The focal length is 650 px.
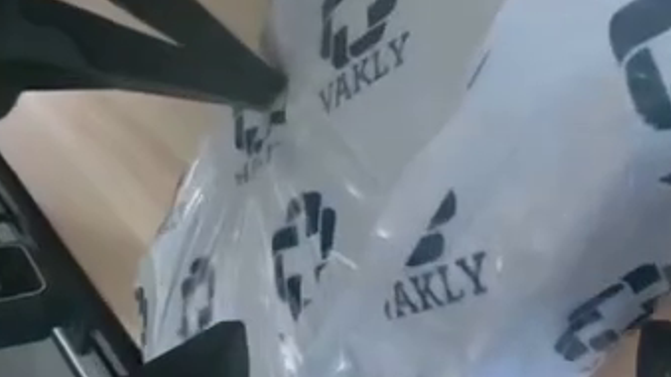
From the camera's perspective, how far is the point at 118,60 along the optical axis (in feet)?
0.48

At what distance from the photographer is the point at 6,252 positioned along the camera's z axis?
0.32 m

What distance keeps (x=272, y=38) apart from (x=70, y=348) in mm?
194

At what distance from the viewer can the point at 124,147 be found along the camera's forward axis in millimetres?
264

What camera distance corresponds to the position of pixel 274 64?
0.17 metres

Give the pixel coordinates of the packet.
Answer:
[560,201]

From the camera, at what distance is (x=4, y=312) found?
294 millimetres

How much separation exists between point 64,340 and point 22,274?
0.124 feet

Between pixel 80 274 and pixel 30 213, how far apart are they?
59mm

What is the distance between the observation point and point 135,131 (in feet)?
0.84

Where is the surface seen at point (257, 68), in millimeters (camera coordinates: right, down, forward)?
(-18, -29, 161)

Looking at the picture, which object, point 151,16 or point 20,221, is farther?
point 20,221

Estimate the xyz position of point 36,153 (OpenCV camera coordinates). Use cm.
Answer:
(-14.6, -1.6, 33.3)

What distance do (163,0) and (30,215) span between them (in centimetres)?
23.1

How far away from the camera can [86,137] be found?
0.947 ft

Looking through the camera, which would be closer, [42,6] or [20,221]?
[42,6]

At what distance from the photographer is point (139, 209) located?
25.4 centimetres
